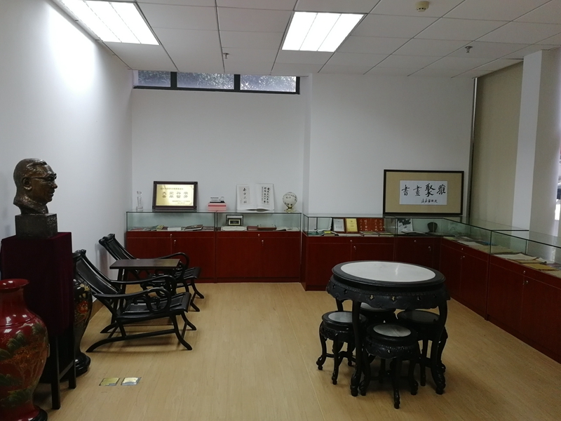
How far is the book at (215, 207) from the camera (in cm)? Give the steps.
Edges: (207, 207), (226, 207)
Actual size ~ 25.3 cm
Size in the image = 226 - 207 = 19 px
Focal length ~ 440 px
Depth = focal length * actual size / size in the image = 440 * 25.3 / 19 = 585.9 cm
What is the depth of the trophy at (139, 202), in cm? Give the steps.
Edges: (139, 191), (139, 211)
Actual size ~ 26.9 cm
Size in the image = 211 - 191 = 20 px
Depth = focal length * actual size / size in the image = 440 * 26.9 / 20 = 591.8 cm
